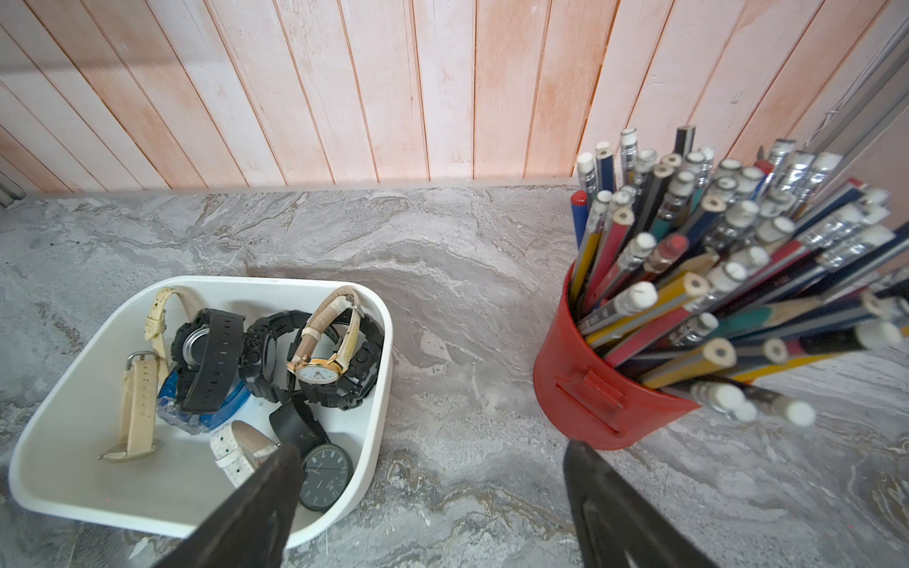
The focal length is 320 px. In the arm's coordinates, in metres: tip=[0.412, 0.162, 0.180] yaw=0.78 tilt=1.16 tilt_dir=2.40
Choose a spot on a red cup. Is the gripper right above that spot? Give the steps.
Red cup: at (601, 409)
Where the gripper would land: (463, 520)
Gap right in the picture ≈ 0.085 m
Gap up in the picture ≈ 0.043 m
Picture right, in the arm's axes = (cos(yaw), sin(yaw)) = (cos(0.78), sin(0.78)) = (0.711, 0.703)
Picture up, in the arm's axes = (-sin(yaw), cos(yaw)) = (-0.703, 0.711)
Move = gap right · picture right + gap up · picture up = 0.085 · (0.711, 0.703) + 0.043 · (-0.703, 0.711) = (0.030, 0.090) m
New position = tip + move = (0.412, 0.162) + (0.030, 0.090) = (0.442, 0.252) m
Distance to move = √(0.030² + 0.090²) = 0.095 m
Lined up (within 0.02 m)? 0.095 ≥ 0.02, so no
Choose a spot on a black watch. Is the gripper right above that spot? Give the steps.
Black watch: at (260, 340)
Where the gripper would land: (463, 520)
Gap right in the picture ≈ -0.159 m
Gap up in the picture ≈ 0.109 m
Picture right, in the arm's axes = (cos(yaw), sin(yaw)) = (cos(0.78), sin(0.78)) = (0.711, 0.703)
Picture up, in the arm's axes = (-sin(yaw), cos(yaw)) = (-0.703, 0.711)
Move = gap right · picture right + gap up · picture up = -0.159 · (0.711, 0.703) + 0.109 · (-0.703, 0.711) = (-0.190, -0.034) m
New position = tip + move = (0.412, 0.162) + (-0.190, -0.034) = (0.222, 0.128) m
Distance to move = √((-0.190)² + (-0.034)²) = 0.193 m
Lined up (within 0.02 m)? 0.193 ≥ 0.02, so no
